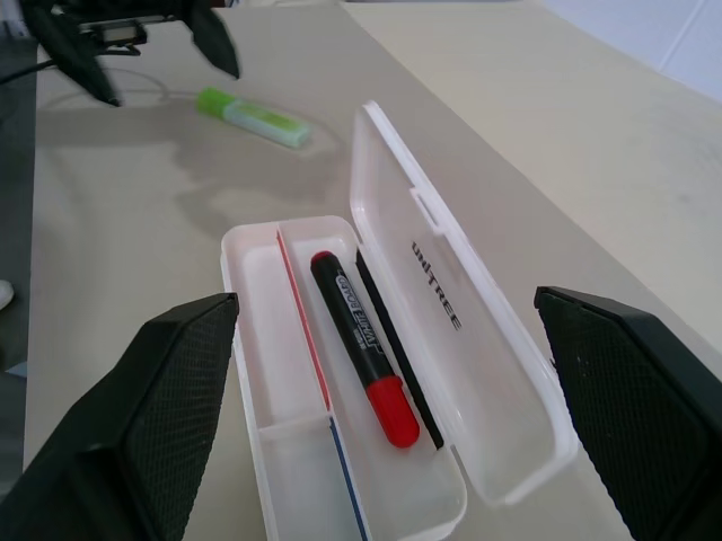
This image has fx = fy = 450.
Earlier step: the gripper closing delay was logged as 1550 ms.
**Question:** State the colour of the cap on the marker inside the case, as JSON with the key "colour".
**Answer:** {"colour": "red"}

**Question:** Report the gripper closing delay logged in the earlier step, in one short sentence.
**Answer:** The gripper closing delay was logged as 1550 ms.

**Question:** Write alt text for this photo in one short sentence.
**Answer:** Gripper fingers on either side of an open white case with a marker inside.

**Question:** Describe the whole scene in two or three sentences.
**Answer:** An open white plastic case with divided compartments sits on a light-coloured tabletop, holding a black and red whiteboard marker. A green marker lies on the table behind it, near another dark gripper at the top left. Two dark textured gripper fingers reach in from the lower left and right edges.

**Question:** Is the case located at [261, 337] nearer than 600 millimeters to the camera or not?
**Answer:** yes

